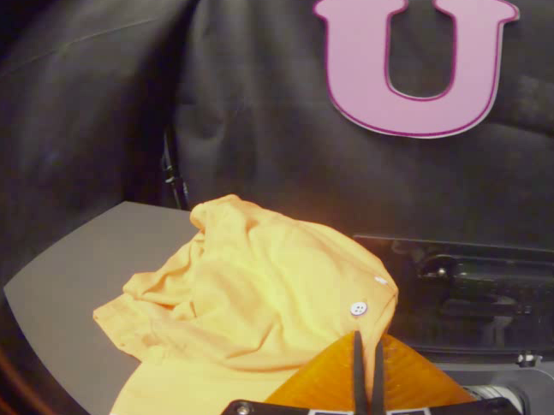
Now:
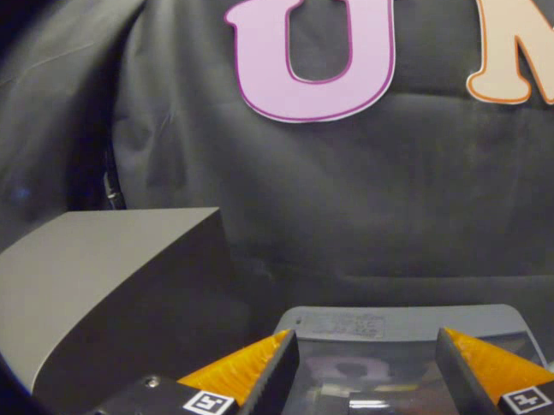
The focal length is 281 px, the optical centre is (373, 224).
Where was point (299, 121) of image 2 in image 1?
[391, 133]
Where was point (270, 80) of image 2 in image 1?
[364, 87]
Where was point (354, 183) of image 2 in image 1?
[435, 201]
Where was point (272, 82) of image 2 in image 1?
[367, 89]
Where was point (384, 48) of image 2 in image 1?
[487, 75]
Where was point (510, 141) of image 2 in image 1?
out of view
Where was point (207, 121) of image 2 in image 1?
[287, 118]
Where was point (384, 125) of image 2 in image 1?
[472, 149]
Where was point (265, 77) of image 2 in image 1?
[359, 83]
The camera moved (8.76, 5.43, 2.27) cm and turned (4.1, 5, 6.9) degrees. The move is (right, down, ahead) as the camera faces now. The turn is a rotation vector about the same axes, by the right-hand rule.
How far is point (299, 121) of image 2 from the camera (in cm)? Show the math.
In image 1: (391, 133)
Lens distortion: too large to triangulate
Depth by eye ≈ 39.0 cm
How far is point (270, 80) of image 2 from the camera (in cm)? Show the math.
In image 1: (364, 87)
Lens distortion: too large to triangulate
Depth by eye ≈ 35.8 cm
